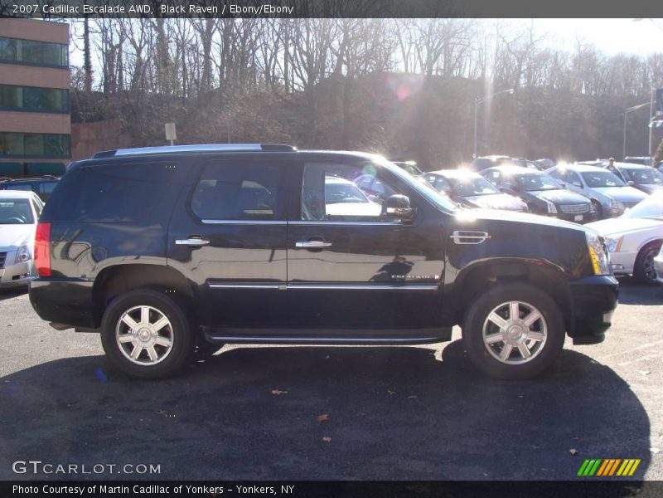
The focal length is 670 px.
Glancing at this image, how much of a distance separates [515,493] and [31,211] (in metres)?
10.6

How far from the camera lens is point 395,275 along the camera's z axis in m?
5.68

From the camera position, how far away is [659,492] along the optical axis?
3752mm

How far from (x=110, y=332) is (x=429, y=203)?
3.04 m

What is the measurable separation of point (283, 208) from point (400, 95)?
204ft

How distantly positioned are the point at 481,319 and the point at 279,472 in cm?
238

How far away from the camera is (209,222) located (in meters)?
5.84

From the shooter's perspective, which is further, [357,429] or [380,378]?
[380,378]

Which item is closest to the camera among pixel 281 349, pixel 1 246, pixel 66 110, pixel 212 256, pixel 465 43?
pixel 212 256

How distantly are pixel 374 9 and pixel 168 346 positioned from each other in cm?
5212

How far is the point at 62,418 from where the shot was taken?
5051 mm

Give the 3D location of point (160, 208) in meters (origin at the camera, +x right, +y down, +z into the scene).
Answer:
(-1.52, -0.36, 5.92)

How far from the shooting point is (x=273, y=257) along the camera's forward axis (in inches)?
226

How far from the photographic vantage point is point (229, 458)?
4266 millimetres

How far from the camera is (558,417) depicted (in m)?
4.88

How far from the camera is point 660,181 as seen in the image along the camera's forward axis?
2245 centimetres

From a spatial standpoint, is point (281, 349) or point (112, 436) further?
point (281, 349)

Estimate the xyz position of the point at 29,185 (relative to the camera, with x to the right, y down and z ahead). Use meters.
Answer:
(-7.25, -1.52, 15.97)

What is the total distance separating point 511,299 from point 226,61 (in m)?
52.8

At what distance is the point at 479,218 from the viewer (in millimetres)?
5719

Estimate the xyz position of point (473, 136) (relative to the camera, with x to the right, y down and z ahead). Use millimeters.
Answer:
(14365, -11350, 67250)

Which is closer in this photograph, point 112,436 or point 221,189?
point 112,436

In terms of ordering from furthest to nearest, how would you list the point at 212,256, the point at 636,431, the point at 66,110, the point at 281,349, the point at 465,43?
the point at 465,43, the point at 66,110, the point at 281,349, the point at 212,256, the point at 636,431
